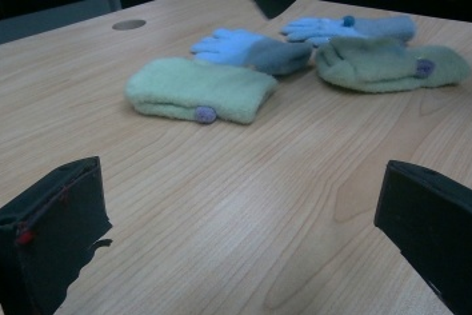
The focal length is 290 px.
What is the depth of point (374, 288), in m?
0.122
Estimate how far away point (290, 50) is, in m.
0.271
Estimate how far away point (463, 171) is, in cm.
17.0
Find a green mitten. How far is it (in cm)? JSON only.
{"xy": [184, 90], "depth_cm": 22.4}
